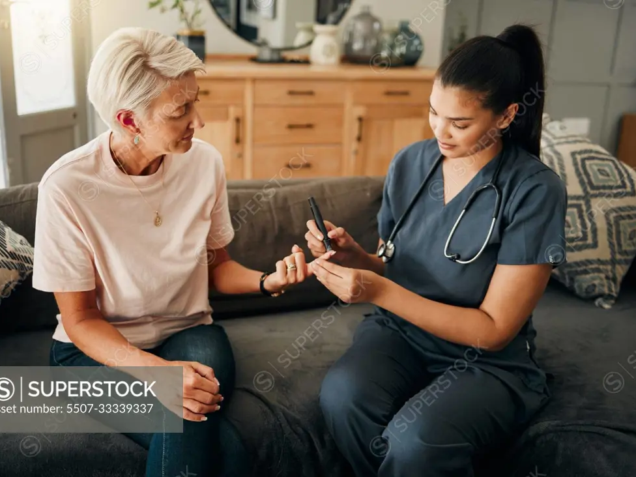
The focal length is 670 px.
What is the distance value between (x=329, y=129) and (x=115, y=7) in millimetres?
1301

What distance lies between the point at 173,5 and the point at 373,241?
2.16m

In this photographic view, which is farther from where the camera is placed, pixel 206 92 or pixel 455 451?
pixel 206 92

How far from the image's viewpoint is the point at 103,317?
140 cm

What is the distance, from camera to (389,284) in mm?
1382

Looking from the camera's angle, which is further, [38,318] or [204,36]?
[204,36]

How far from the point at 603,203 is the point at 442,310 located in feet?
3.11

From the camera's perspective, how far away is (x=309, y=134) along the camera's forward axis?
3.59 metres

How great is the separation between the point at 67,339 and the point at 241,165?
220 centimetres

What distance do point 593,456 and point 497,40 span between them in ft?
2.89

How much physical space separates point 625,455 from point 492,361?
318mm

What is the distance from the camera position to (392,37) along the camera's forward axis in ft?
12.8

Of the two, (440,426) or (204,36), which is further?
(204,36)

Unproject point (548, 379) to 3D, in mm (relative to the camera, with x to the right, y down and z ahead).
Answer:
(549, 336, 1590)

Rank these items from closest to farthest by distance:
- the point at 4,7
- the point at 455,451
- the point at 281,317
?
the point at 455,451
the point at 281,317
the point at 4,7

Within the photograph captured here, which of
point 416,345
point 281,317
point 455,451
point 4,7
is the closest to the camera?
point 455,451

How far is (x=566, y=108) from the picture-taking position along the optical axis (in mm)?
5072

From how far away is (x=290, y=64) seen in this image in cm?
375

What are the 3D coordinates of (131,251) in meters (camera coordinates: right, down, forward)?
(-0.39, 0.03, 1.40)

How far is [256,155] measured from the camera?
11.6ft

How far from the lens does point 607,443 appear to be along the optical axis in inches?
55.0

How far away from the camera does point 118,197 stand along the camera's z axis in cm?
138

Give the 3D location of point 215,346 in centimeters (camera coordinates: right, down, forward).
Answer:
(-22, 23, 145)
